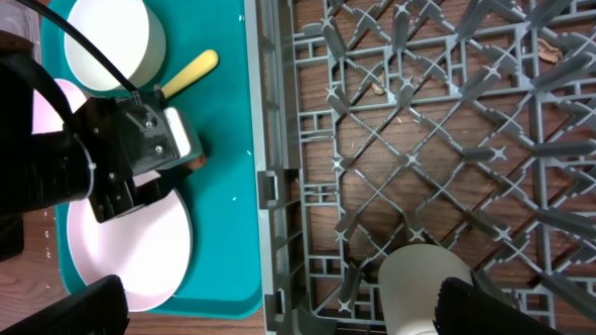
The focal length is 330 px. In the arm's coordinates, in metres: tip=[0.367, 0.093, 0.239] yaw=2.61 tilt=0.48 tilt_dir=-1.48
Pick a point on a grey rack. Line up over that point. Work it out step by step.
Grey rack: pixel (334, 327)
Where the gripper would land: (353, 200)
Gap right in the picture ~ -0.014 m
Gap up in the picture ~ -0.121 m
Picture right, in the arm's axes = (cos(yaw), sin(yaw)) = (cos(2.61), sin(2.61)) = (-0.862, 0.507)
Picture up, in the arm's axes = (-sin(yaw), cos(yaw)) = (-0.507, -0.862)
Move = gap right * picture right + gap up * picture up = -0.014 * (-0.862, 0.507) + (-0.121) * (-0.507, -0.862) = (0.073, 0.097) m
Target = tip + move = (0.367, 0.093) + (0.073, 0.097) = (0.440, 0.190) m
Distance to move = sqrt(0.073**2 + 0.097**2) = 0.121 m
Lined up before the move (within 0.02 m)? 0.121 >= 0.02, so no
